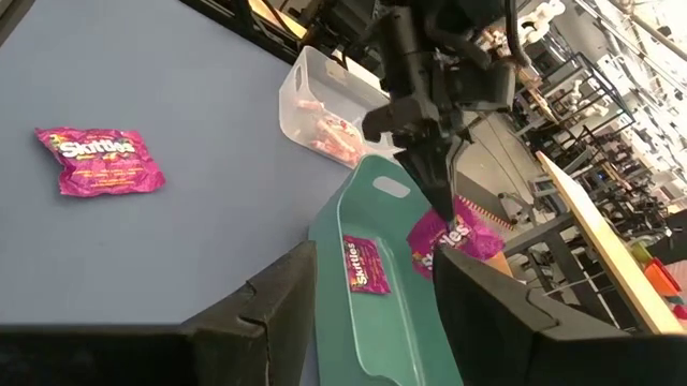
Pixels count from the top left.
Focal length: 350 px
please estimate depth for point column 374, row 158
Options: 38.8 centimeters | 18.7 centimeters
38.8 centimeters
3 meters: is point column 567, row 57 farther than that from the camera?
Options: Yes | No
Yes
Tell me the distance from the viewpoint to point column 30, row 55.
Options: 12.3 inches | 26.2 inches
12.3 inches
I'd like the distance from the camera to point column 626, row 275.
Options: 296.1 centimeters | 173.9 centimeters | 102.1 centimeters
173.9 centimeters
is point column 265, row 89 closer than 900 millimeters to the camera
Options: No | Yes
Yes
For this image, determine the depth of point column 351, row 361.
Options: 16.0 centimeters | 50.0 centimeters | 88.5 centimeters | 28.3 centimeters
28.3 centimeters
